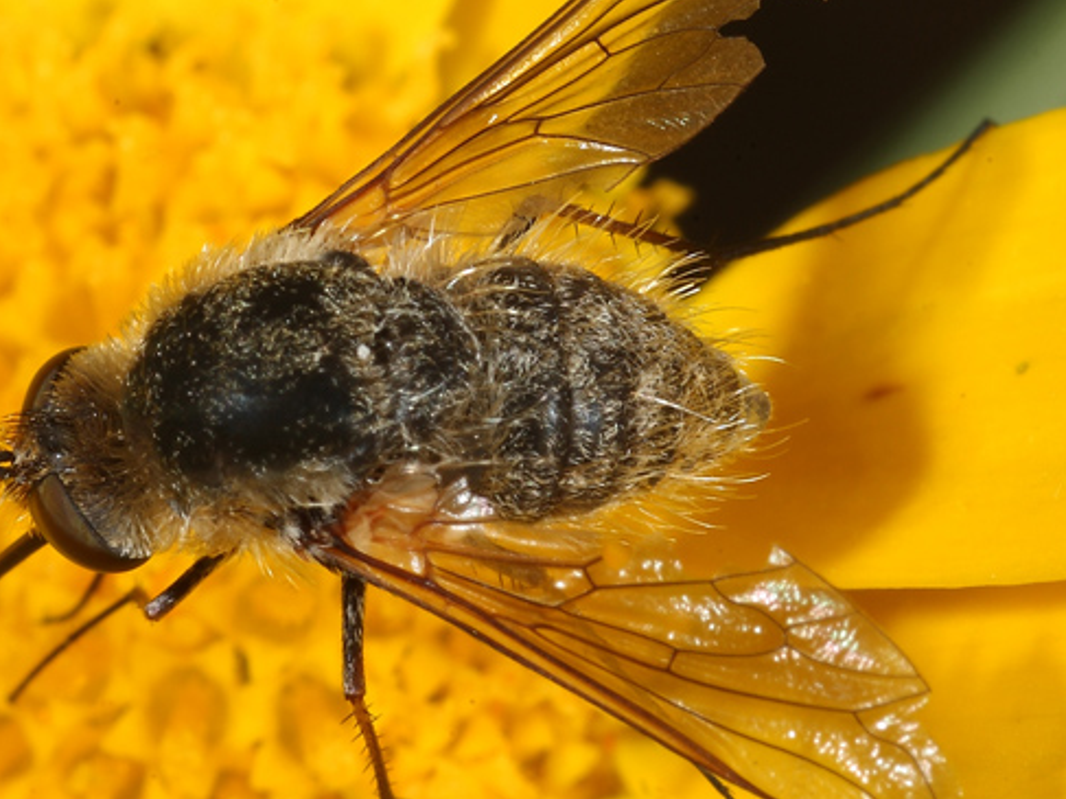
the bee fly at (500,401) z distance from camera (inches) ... 1.2
